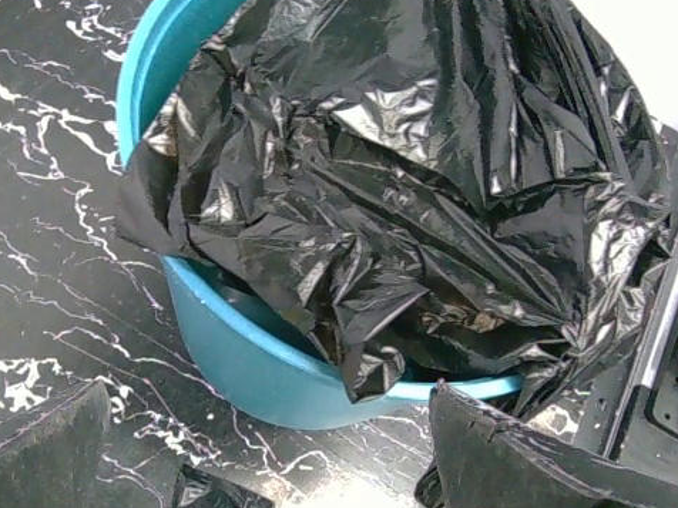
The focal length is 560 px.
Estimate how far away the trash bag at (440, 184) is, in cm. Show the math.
Real size ≈ 21.5 cm
Edges: (221, 30), (640, 325)
Apparent size = √((640 - 221)² + (325 - 30)²) = 512 px
Distance from the camera = focal length · real size / apparent size = 560 · 21.5 / 512 = 23.5 cm
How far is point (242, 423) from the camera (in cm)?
46.4
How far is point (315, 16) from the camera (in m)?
0.264
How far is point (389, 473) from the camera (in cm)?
46.8
